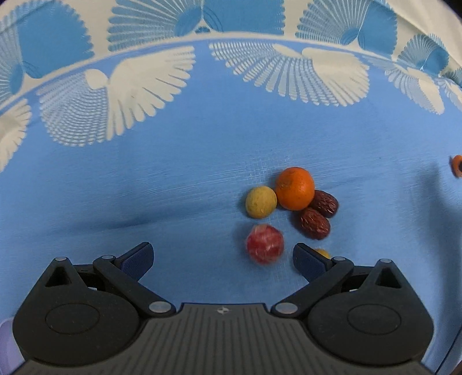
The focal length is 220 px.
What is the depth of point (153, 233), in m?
0.184
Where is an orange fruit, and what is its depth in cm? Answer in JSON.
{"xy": [294, 190], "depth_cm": 17.1}
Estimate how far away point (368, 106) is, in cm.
24.4
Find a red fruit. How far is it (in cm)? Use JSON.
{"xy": [265, 241], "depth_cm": 16.1}
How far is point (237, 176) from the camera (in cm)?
20.4
